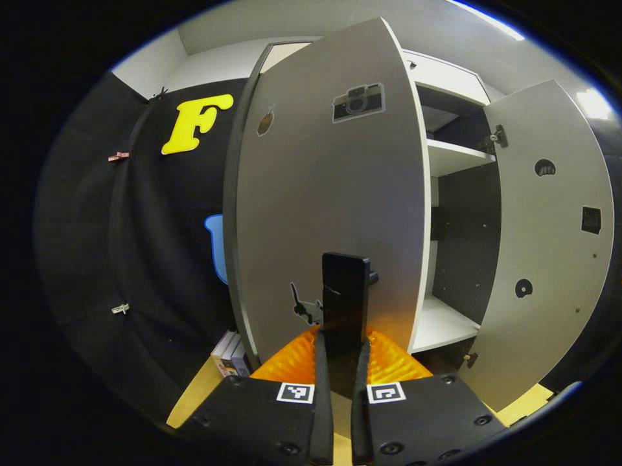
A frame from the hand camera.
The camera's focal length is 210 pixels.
Q1. Distance of the spot at pixel <179, 170> from the lens? Report lengths in cm.
A1. About 64.6 cm

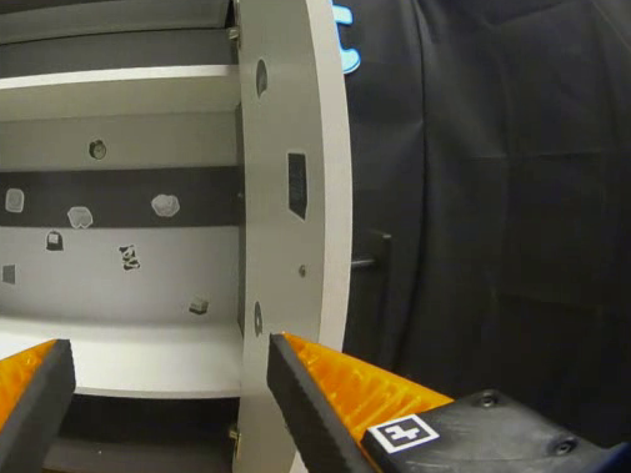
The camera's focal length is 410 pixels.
Q2. Distance of the spot at pixel <134, 327> from the lens? Report lengths in cm.
A2. About 68.5 cm

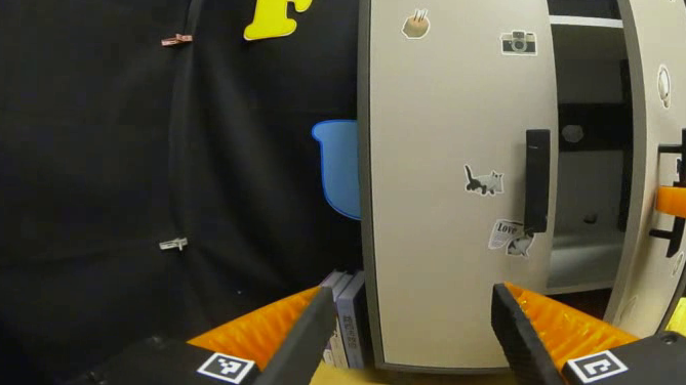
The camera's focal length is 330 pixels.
Q3. Distance of the spot at pixel <605, 243> from the lens? Report lengths in cm.
A3. About 51.8 cm

